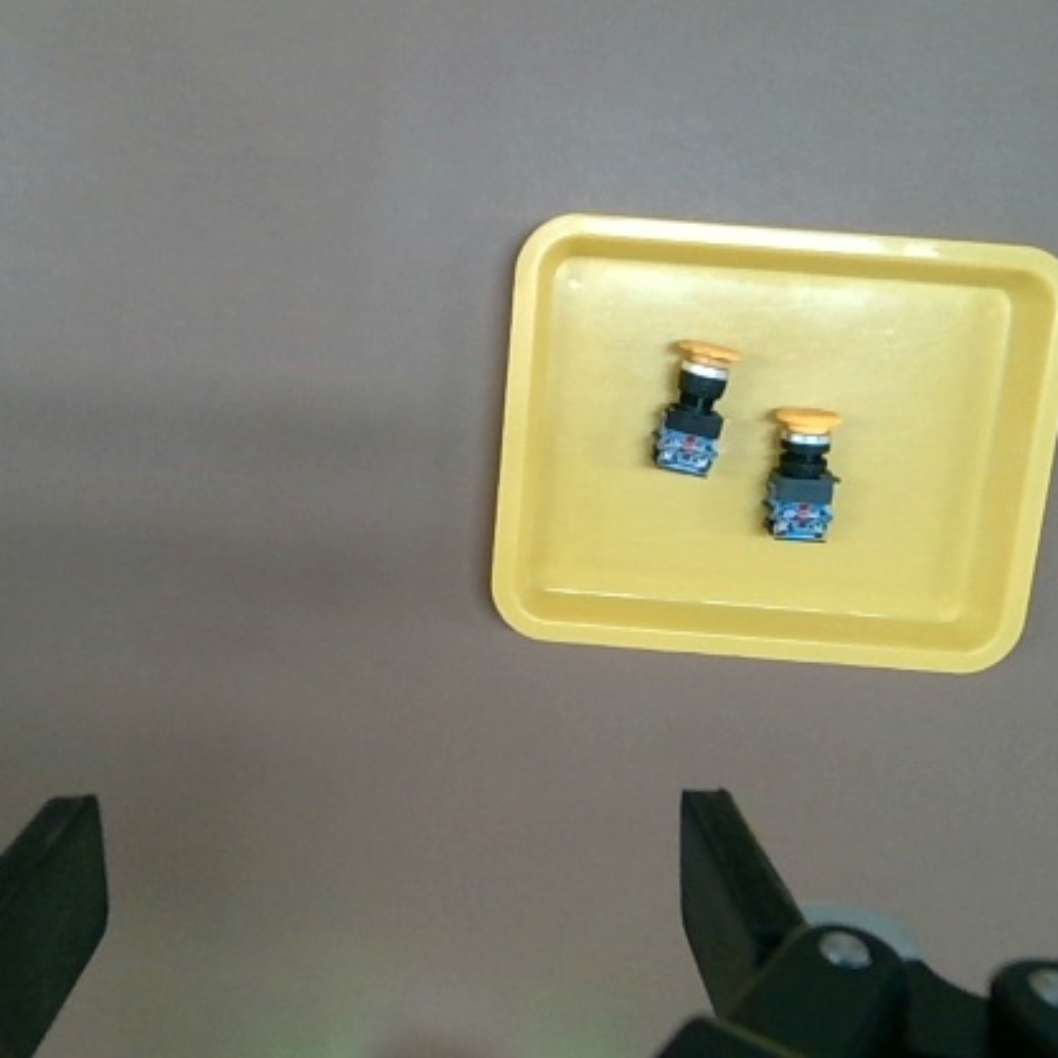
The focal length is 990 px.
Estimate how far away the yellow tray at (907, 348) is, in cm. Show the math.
Real size ≈ 33.7 cm
Opposite edges: (503, 422), (1052, 465)
Size in the image = √((1052 - 503)² + (465 - 422)²) = 551 px
Distance = focal length × real size / size in the image = 990 × 33.7 / 551 = 60.5 cm
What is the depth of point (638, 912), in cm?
67.6
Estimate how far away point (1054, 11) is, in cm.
57.3
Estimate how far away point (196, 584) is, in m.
0.653
